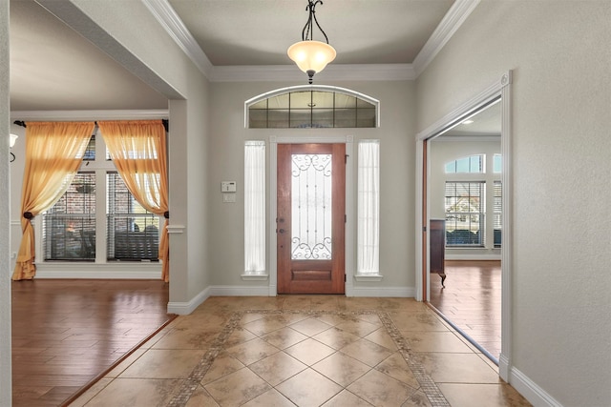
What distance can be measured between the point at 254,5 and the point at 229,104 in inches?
62.8

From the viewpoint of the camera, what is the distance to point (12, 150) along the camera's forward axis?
534 centimetres

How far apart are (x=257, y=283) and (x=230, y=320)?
0.92 m

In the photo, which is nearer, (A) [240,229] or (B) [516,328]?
(B) [516,328]

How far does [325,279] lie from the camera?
4.30 meters

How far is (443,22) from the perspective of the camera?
10.00ft

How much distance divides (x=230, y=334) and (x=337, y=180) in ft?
7.79

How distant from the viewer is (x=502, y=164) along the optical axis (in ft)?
7.55

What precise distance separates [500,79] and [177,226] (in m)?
3.47

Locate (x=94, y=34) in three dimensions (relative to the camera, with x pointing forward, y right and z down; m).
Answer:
(2.12, -1.49, -1.19)

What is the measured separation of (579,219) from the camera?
164cm

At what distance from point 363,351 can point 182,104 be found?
3307 millimetres

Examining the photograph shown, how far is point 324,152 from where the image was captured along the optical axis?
4246mm

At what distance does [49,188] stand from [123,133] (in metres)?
1.61

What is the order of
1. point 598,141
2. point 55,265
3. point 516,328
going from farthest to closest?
point 55,265 → point 516,328 → point 598,141

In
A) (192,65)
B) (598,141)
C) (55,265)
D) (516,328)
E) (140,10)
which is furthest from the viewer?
(55,265)

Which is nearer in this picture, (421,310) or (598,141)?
(598,141)

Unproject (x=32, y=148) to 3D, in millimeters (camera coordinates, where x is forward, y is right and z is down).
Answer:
(5246, -4752, -965)

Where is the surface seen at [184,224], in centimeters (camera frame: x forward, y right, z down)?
(358, -144, 25)

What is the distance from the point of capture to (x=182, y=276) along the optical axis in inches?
142

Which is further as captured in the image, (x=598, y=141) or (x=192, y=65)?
(x=192, y=65)

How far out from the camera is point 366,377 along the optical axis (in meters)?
2.30

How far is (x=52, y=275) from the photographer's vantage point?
5.35 meters
